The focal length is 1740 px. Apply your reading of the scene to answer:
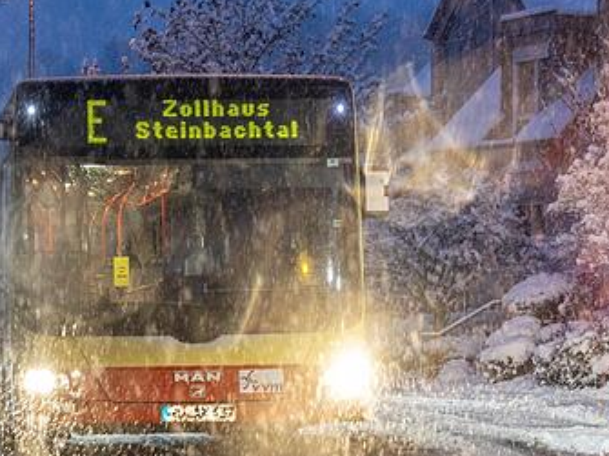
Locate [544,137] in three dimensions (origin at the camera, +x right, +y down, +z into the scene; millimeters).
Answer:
(5503, -2086, 39879)

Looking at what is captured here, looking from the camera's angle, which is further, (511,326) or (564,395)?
(511,326)

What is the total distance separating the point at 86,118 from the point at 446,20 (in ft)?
110

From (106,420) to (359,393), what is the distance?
2072 mm

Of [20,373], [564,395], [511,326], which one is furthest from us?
[511,326]

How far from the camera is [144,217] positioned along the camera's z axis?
45.9 ft

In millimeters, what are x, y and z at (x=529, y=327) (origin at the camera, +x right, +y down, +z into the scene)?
(3977, 1763, 30777)

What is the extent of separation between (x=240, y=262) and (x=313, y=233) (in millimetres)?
657

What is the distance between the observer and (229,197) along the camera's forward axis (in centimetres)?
1411

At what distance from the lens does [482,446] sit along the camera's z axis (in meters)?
17.7

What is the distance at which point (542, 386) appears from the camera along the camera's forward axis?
91.0 feet

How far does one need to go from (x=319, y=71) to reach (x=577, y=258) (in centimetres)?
1253

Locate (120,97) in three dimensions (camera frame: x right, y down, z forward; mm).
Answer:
(-1512, -1078, 14248)

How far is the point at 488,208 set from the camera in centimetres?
3821

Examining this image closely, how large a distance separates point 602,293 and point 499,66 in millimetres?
14708

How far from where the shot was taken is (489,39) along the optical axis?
45137 mm

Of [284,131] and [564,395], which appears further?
[564,395]

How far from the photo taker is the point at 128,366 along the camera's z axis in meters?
14.0

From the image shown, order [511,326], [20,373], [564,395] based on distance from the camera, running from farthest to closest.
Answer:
[511,326]
[564,395]
[20,373]

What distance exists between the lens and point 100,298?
1391 cm

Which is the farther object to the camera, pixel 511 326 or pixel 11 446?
pixel 511 326

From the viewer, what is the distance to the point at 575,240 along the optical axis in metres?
31.9

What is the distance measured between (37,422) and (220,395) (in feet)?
4.89
